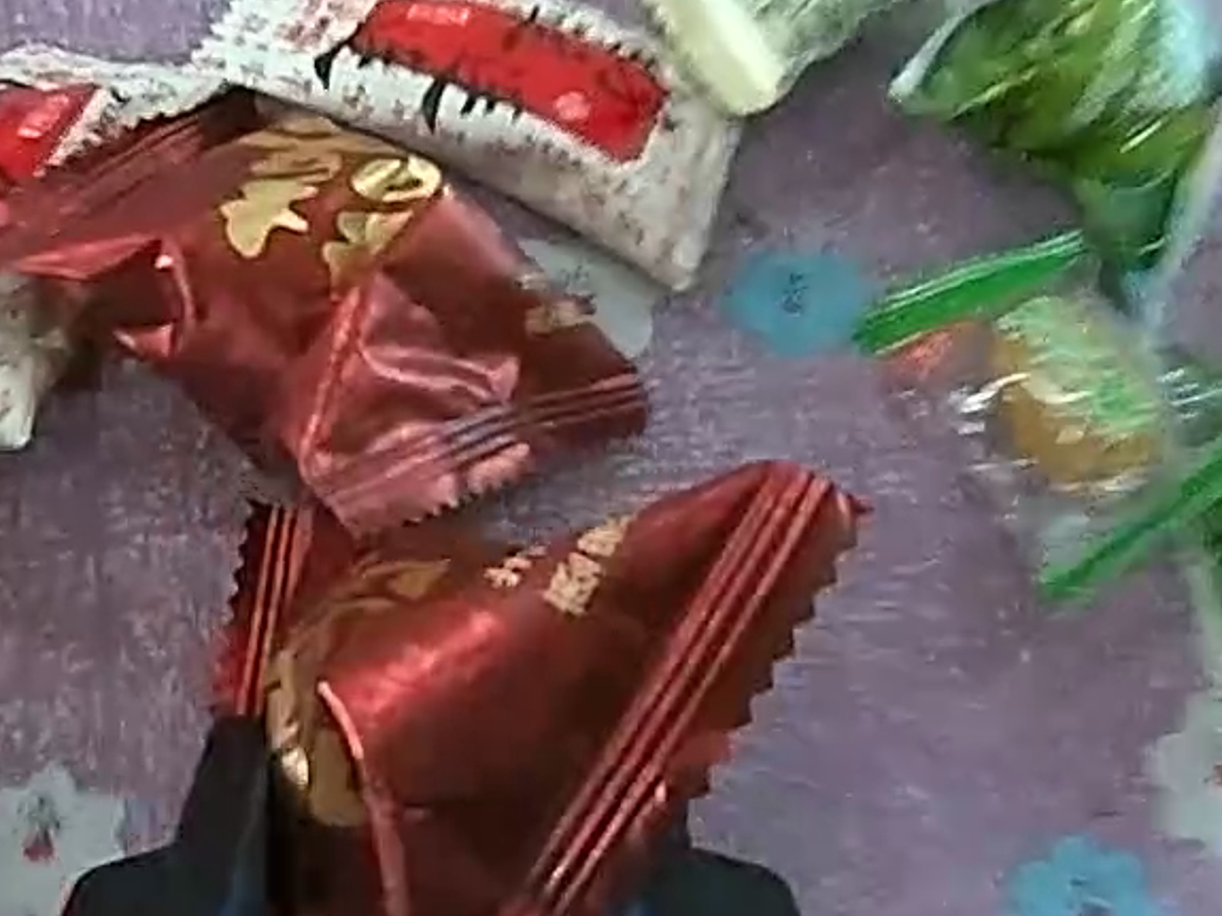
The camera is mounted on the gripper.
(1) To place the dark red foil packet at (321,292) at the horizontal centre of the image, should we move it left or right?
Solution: right
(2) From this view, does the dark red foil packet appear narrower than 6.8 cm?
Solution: Yep
